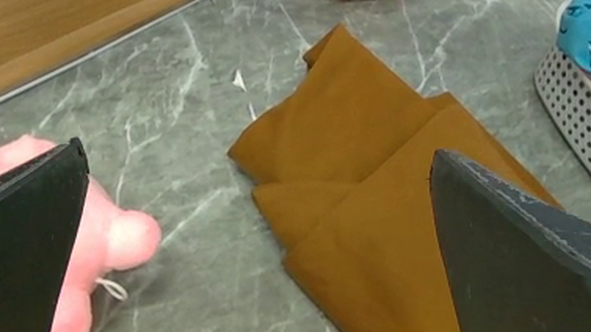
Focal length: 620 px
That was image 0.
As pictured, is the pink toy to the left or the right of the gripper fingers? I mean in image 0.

Left

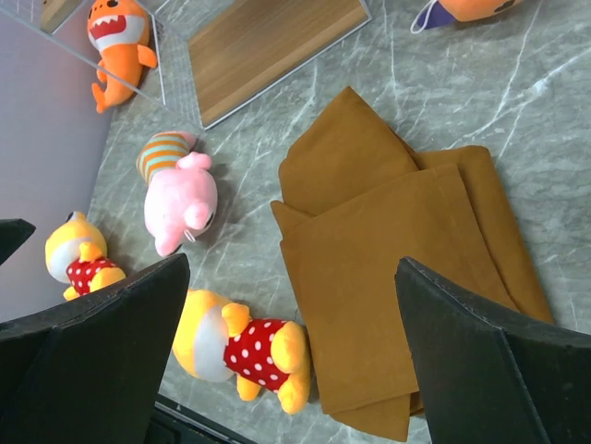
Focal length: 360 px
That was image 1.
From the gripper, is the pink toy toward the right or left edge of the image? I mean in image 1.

Left

